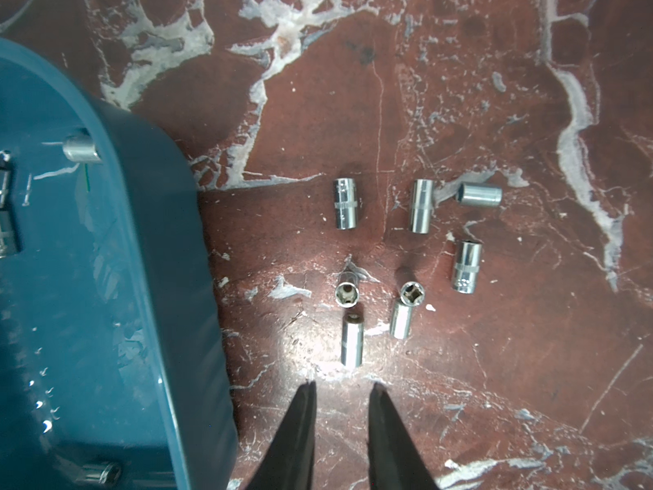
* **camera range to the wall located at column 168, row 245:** 120 mm
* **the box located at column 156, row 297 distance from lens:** 107 mm
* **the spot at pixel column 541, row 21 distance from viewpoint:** 127 mm
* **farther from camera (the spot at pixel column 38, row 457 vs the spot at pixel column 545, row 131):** the spot at pixel column 38, row 457
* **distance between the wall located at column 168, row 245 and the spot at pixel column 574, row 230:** 202 mm
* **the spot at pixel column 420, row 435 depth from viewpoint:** 175 mm
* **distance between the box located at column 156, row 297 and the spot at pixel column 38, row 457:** 197 mm
